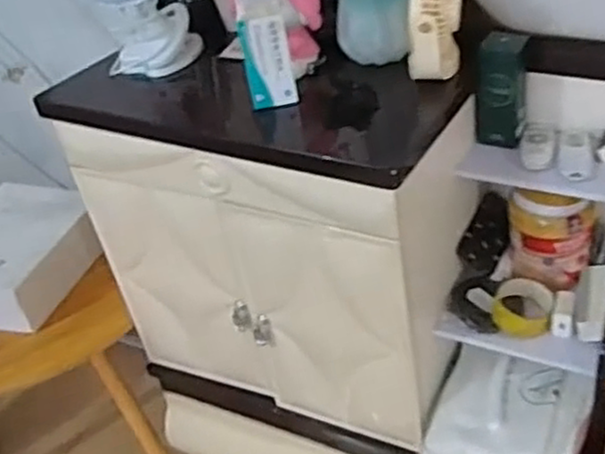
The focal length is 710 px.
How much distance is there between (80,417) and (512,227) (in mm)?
1235

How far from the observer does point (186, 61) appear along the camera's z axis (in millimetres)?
1163

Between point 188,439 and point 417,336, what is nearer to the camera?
point 417,336

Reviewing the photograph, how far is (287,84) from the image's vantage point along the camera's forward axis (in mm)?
977

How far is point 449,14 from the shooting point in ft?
3.069

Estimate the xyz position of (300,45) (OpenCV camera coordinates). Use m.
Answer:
(-0.001, -0.266, 1.036)

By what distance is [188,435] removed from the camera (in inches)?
59.37

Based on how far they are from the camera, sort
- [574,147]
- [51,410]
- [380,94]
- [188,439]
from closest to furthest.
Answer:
[574,147] → [380,94] → [188,439] → [51,410]

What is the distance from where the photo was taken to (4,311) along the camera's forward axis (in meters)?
1.385

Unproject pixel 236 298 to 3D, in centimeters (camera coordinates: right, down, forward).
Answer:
(-10.0, 11.2, 117.5)

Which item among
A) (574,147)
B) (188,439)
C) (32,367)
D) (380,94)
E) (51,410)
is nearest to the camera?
(574,147)

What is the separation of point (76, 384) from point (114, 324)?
0.534 m

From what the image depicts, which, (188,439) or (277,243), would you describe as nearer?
(277,243)

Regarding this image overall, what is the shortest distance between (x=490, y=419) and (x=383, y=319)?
234 mm

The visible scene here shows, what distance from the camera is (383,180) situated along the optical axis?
84.4 centimetres

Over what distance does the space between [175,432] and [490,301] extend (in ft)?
2.454

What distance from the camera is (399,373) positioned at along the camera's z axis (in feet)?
3.583

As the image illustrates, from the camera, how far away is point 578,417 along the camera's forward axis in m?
0.983

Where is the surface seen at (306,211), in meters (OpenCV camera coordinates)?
(0.009, -0.022, 0.989)

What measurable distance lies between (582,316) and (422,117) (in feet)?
1.241

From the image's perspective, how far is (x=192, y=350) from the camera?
1302mm

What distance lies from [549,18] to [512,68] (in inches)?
6.15

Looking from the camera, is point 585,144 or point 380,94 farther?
point 380,94
